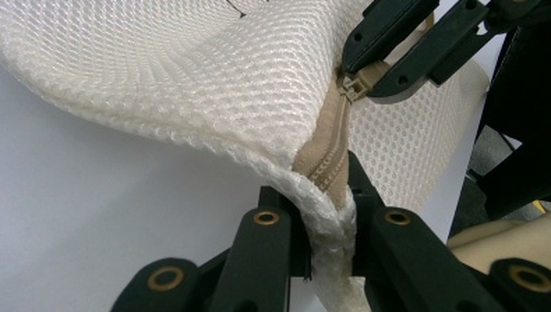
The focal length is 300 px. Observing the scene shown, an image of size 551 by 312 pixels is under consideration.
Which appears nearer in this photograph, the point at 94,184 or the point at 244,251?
the point at 244,251

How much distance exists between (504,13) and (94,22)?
0.153 m

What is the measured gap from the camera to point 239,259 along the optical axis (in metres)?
0.057

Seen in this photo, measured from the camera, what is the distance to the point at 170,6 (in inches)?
6.72

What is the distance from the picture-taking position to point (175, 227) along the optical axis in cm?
12.7

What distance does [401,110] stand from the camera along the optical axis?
175 mm

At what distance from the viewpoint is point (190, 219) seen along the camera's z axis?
0.131 metres

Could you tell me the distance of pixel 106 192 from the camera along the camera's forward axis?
125mm

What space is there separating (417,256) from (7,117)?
160mm

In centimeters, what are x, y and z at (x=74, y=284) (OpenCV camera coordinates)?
(-7.1, 4.6, 10.8)

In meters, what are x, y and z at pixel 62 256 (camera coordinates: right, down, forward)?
(-0.077, 0.037, 0.110)

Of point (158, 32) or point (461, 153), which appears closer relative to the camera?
point (158, 32)

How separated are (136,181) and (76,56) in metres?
0.054

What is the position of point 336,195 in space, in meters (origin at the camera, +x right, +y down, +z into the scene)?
(0.015, 0.010, 0.073)

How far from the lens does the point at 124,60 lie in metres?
0.123

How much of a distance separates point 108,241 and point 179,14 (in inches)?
4.94

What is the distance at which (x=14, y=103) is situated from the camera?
13.2 centimetres

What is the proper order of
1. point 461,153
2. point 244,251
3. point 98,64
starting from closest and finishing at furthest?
point 244,251 < point 98,64 < point 461,153

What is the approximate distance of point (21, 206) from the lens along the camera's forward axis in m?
0.114

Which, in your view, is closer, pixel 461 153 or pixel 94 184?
pixel 94 184

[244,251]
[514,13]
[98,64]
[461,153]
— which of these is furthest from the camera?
[461,153]
